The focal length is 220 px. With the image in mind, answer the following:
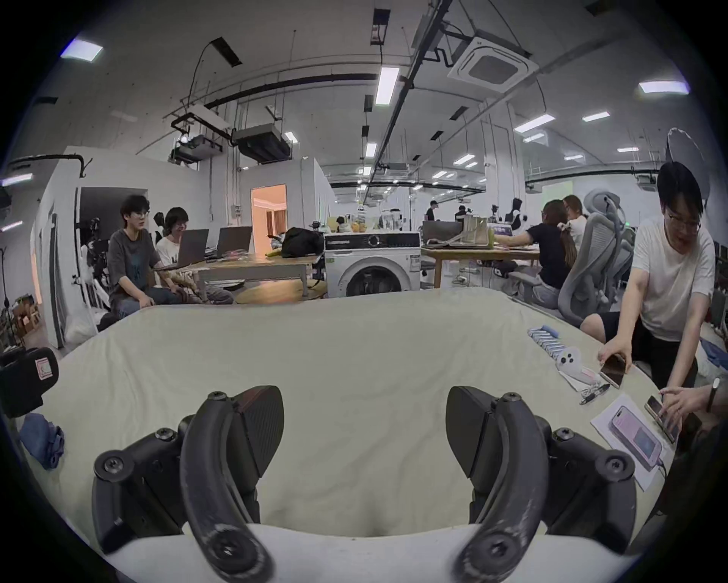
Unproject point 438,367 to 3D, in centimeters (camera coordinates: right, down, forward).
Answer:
(16.0, 16.4, 43.1)

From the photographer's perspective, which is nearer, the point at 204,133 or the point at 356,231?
the point at 356,231

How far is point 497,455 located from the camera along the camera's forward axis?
43 millimetres

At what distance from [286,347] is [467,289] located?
887 mm

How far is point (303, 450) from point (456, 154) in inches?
348.85

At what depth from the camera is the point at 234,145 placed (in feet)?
13.10

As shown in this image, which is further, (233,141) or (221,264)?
(233,141)

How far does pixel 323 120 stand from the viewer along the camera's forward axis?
5.84m

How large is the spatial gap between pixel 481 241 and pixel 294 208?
5.52m

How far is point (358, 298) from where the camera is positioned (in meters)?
0.97

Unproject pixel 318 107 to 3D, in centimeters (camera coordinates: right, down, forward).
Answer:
(-140.7, -572.7, 499.5)

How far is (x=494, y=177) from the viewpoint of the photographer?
4.94 meters

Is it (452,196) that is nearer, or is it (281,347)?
(281,347)

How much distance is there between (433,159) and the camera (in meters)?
7.21

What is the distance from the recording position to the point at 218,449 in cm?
4.4

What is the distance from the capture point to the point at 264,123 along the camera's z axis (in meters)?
5.00

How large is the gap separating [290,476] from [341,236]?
1.18 meters

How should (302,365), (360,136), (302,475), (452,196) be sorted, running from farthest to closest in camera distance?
(452,196)
(360,136)
(302,365)
(302,475)

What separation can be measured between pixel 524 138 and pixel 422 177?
422.4cm

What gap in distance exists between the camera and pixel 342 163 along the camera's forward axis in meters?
7.09

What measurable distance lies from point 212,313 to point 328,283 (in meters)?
0.69

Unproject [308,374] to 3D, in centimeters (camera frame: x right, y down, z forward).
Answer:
(-11.9, 17.6, 43.1)

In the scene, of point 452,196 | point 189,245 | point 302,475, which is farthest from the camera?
point 452,196
